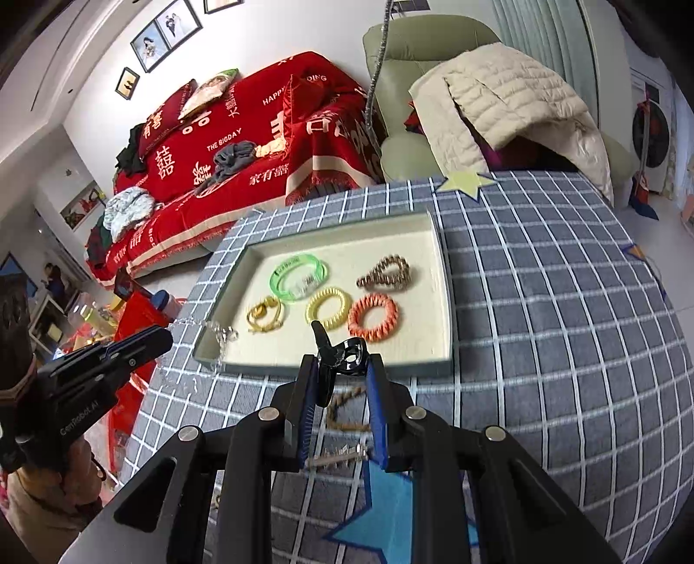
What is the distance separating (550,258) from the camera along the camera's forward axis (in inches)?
9.73

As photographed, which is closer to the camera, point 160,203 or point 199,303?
point 199,303

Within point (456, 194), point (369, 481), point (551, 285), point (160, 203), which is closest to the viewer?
point (369, 481)

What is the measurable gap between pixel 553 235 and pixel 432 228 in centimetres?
17.6

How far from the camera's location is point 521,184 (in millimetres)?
348

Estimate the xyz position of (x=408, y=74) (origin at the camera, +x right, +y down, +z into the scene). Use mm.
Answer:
(306, -983, 845)

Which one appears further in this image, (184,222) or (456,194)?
(184,222)

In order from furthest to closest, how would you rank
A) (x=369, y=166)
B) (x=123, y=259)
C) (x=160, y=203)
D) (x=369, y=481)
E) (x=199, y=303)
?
(x=160, y=203)
(x=123, y=259)
(x=369, y=166)
(x=199, y=303)
(x=369, y=481)

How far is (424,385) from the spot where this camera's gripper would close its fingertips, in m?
0.12

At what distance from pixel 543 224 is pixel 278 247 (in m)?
0.40

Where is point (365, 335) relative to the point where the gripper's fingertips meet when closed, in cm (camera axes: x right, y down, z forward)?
(2.5, 0.2, 13.1)

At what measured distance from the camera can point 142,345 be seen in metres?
0.15

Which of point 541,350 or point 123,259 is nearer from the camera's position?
point 541,350

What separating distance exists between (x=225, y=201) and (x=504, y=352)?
1280 millimetres

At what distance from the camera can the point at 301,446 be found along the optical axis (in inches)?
2.58

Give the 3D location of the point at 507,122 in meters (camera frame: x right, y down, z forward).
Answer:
(0.374, -0.387, 0.410)

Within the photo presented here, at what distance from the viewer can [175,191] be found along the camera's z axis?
1692 millimetres

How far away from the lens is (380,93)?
3.075 ft

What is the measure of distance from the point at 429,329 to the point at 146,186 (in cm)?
253.7

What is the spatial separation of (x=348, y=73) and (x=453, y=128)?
1152 mm

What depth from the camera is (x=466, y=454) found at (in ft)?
0.19

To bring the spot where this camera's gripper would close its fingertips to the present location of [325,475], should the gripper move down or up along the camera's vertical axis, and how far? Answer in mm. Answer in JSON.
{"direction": "down", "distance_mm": 118}

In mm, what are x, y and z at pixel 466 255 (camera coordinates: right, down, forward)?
(154, -50, 297)

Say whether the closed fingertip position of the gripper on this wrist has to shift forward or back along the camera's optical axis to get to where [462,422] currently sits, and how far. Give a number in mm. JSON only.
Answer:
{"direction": "forward", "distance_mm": 57}

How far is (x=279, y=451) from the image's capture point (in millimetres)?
63

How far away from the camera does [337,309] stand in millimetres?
305

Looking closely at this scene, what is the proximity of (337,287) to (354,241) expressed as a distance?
3.73 inches
